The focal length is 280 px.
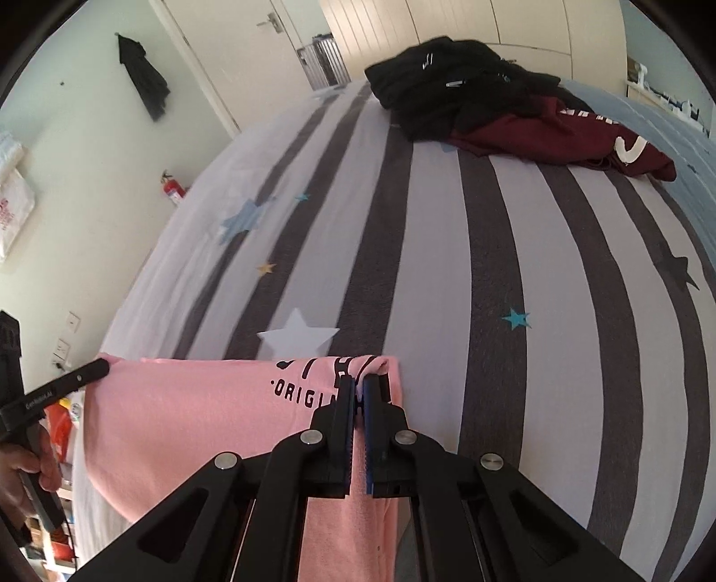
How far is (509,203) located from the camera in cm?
23.2

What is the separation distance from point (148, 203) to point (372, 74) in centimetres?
179.7

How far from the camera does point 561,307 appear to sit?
16.8 cm

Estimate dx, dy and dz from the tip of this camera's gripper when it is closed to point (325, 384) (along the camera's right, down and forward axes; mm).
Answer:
(-21, 6, 26)

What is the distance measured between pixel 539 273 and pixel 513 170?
0.15 m

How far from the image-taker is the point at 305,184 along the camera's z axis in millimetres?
350

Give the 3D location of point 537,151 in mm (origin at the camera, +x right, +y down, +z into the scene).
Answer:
(213, -191, 241)

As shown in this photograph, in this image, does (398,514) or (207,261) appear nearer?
(398,514)

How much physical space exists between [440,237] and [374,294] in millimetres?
80

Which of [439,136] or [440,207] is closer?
[440,207]

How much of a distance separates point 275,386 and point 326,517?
8.6 centimetres

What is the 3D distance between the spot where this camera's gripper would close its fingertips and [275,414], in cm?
6.5

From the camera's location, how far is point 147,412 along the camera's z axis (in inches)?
7.08

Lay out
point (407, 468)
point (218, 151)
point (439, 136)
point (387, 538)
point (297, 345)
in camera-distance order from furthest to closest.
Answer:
point (218, 151) > point (439, 136) > point (297, 345) > point (387, 538) > point (407, 468)

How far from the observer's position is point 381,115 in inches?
16.49

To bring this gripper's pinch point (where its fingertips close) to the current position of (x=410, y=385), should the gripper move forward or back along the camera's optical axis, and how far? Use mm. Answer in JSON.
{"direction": "forward", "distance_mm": 48}

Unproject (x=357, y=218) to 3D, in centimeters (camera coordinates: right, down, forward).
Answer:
(-0.1, -9.6, 27.8)

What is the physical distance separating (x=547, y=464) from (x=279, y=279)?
0.27 metres

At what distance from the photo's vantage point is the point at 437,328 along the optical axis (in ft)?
0.63

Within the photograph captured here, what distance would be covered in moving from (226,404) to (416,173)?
305 mm

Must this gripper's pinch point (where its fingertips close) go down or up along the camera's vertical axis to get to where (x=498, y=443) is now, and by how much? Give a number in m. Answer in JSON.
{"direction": "down", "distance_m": 0.045}

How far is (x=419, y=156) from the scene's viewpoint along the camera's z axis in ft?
1.03

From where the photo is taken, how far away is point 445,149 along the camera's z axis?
0.31 metres

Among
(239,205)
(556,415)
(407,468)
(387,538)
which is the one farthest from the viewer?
(239,205)

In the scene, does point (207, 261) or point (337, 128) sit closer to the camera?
point (207, 261)

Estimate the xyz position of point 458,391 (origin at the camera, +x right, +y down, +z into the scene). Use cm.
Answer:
(6.4, 5.2, 16.6)

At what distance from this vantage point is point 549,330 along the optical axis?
164 millimetres
